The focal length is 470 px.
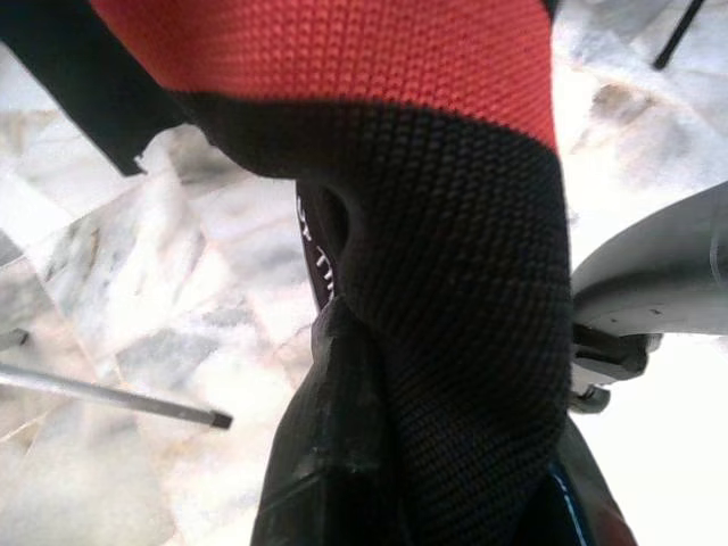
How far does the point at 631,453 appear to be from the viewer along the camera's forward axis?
697 mm

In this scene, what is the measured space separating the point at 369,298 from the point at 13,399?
1060 mm

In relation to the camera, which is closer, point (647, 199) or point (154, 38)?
point (154, 38)

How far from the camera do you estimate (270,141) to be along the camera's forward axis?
0.064 m

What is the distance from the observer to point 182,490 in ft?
2.574

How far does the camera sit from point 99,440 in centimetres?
82.3

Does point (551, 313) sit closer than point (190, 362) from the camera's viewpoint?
Yes

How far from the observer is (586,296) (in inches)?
14.89

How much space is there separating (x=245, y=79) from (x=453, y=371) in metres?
0.047

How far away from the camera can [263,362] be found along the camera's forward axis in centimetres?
83.7

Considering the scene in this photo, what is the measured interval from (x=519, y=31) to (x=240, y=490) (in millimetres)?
852

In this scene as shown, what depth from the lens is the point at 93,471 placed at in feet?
2.654

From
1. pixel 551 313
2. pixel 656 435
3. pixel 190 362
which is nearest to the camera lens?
pixel 551 313

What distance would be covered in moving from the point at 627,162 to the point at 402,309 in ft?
3.211

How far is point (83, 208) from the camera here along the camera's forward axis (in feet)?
3.206

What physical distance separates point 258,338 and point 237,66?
82.3cm

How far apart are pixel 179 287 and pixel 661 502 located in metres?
0.878

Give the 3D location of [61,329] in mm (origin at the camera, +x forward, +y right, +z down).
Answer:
(896, -597, 105)

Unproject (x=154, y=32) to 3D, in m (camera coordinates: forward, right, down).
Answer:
(0.068, -0.032, -0.036)

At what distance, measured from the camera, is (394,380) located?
6.3 centimetres

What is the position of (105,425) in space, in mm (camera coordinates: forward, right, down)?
(830, -474, 271)

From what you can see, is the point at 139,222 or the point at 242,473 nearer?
the point at 242,473

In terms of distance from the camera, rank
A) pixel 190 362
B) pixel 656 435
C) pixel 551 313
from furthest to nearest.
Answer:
pixel 190 362 → pixel 656 435 → pixel 551 313
